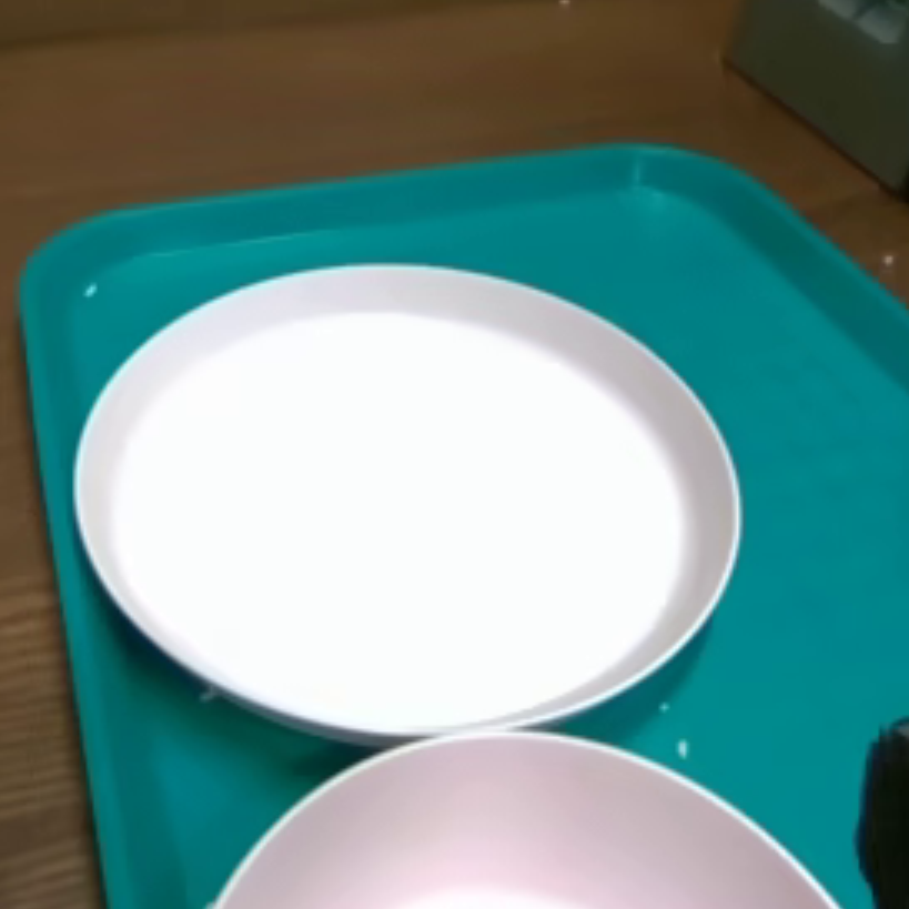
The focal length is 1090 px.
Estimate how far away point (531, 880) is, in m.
0.215
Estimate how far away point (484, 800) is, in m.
0.211
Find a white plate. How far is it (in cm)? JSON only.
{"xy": [407, 487], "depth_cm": 32.3}
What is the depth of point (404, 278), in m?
0.375
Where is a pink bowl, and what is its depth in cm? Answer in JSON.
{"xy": [504, 854], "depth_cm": 21.4}
